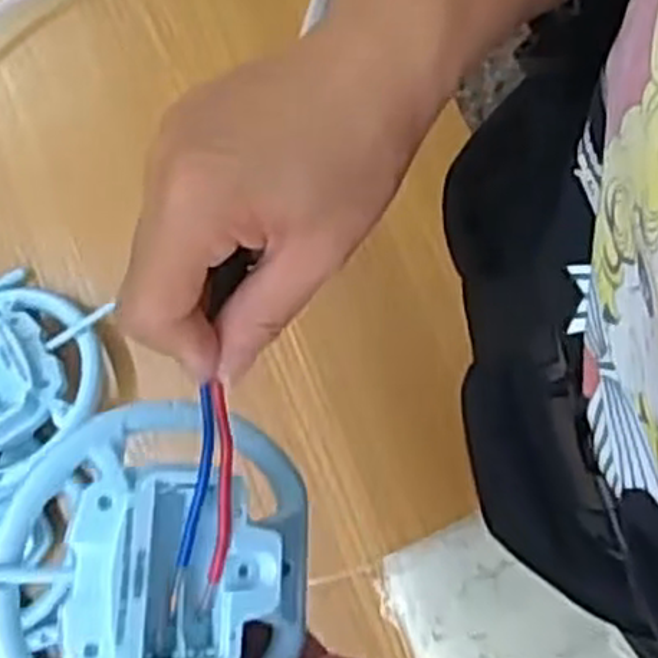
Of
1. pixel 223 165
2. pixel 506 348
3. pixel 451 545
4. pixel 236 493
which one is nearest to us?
pixel 223 165

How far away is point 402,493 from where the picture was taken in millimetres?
521

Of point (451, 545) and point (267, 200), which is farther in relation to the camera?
point (451, 545)

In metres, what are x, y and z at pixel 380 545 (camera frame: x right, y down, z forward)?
(0.028, 0.108, 0.519)

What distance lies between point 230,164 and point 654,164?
0.123m

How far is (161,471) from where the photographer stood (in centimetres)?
31.8

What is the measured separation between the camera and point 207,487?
0.321m

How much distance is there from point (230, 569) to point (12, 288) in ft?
0.875

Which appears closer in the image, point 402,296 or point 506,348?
point 506,348

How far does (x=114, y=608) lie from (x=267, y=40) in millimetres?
343

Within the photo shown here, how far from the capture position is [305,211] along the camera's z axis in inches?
11.08

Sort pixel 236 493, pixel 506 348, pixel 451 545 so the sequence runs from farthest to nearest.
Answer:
pixel 451 545 > pixel 506 348 > pixel 236 493

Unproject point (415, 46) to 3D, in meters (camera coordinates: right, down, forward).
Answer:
(0.026, -0.084, 0.278)

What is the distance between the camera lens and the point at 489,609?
0.511 m

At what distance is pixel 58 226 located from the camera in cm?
54.5

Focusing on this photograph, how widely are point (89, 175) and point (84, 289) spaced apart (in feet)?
0.215

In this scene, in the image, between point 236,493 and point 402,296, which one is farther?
point 402,296

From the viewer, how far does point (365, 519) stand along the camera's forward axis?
52.0 centimetres

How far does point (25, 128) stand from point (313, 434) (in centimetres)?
24.0

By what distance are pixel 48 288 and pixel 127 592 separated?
268 millimetres

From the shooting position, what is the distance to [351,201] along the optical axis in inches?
11.28

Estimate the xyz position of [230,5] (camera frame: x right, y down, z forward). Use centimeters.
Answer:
(-5.7, -18.6, 54.1)

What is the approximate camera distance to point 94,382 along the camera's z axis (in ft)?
1.665
